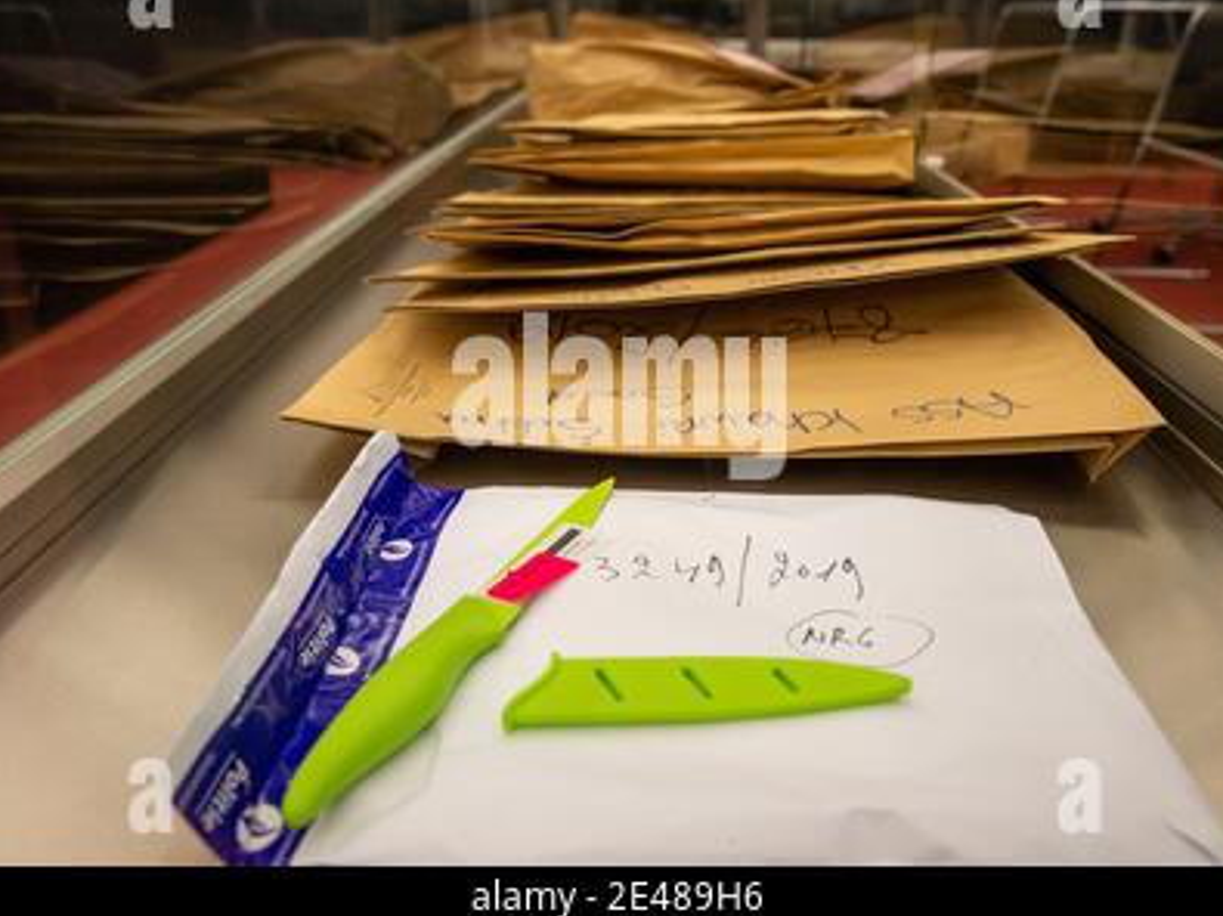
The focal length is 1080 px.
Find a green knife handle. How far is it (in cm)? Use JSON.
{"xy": [394, 704], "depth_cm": 30.3}
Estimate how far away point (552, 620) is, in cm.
35.3
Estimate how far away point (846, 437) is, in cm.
43.4
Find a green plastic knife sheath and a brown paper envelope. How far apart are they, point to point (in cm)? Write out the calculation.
Green plastic knife sheath: at (692, 691), depth ≈ 30.8 cm
Brown paper envelope: at (831, 372), depth ≈ 48.1 cm
Offset across the image ≈ 12.5 cm
Depth offset = 48.1 - 30.8 = 17.3 cm
Total distance = √(offset across the image² + depth offset²) = √(12.5² + 17.3²) = 21.3 cm
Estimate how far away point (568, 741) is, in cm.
30.0
